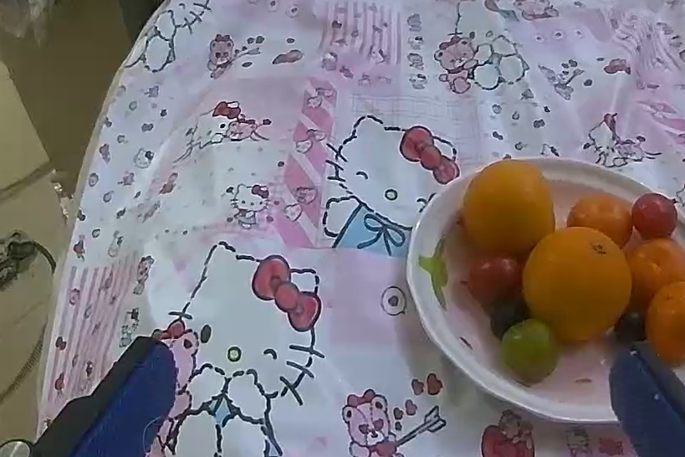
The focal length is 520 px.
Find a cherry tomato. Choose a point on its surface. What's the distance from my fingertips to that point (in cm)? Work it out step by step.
Where the fingertips would meet: at (390, 331), depth ≈ 13.1 cm
Cherry tomato: at (497, 277), depth ≈ 28.2 cm
Forward = object depth - fingertip depth = 28.2 - 13.1 = 15.1 cm
Right of the fingertips ≈ 5.9 cm
Down from the fingertips ≈ 1.0 cm
Distance = sqrt(forward^2 + right^2 + down^2) = sqrt(15.1^2 + 5.9^2 + 1.0^2) = 16.2 cm
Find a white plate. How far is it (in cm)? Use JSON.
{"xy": [576, 393], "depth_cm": 24.5}
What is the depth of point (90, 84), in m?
0.71
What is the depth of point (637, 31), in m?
0.51
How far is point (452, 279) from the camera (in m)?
0.30
